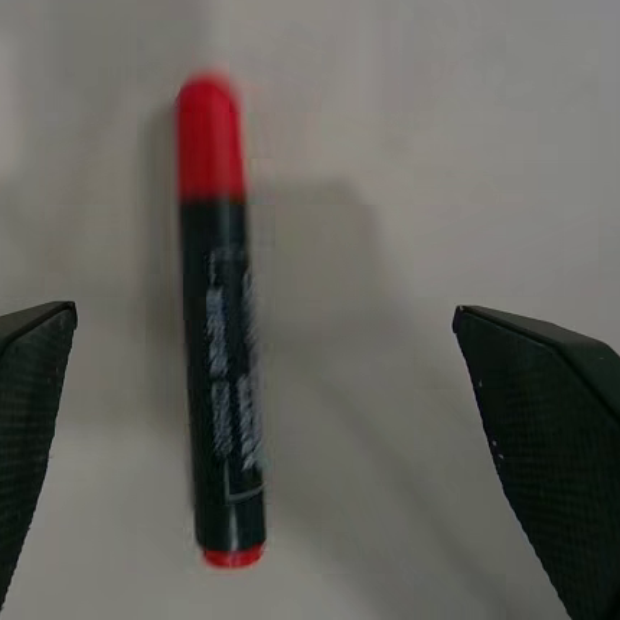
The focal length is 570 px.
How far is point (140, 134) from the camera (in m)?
0.153
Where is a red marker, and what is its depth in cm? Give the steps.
Position in the image: (218, 401)
Edge pixels: (203, 74), (233, 568)
Apparent span = √((233 - 203)² + (568 - 74)²) = 495 px
Physical span ≈ 12.4 cm
Depth = focal length × physical span / apparent span = 570 × 12.4 / 495 = 14.3 cm
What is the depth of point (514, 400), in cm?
8.5
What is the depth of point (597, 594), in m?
0.067
